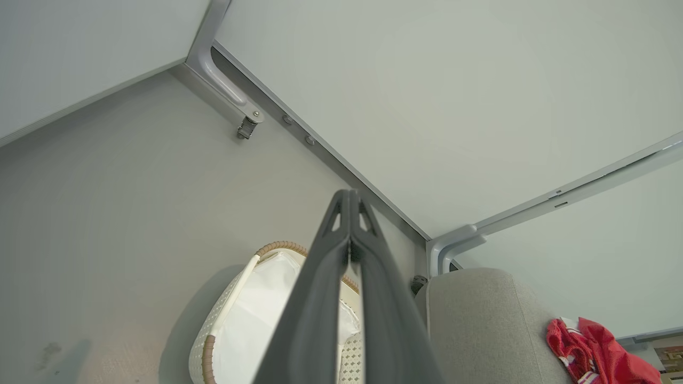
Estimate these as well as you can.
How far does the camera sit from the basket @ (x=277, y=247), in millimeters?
Its depth is about 416 millimeters.
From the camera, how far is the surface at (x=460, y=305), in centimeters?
The surface at (x=460, y=305) sits about 60.5 centimeters away.
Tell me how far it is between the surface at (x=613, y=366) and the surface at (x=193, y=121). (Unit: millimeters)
Looks like 971 millimeters.
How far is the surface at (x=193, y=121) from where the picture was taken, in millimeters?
Estimated at 594 millimeters.
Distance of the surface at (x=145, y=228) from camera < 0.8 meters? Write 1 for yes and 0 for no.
1
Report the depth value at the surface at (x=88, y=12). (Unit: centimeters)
27.7 centimeters from the camera.
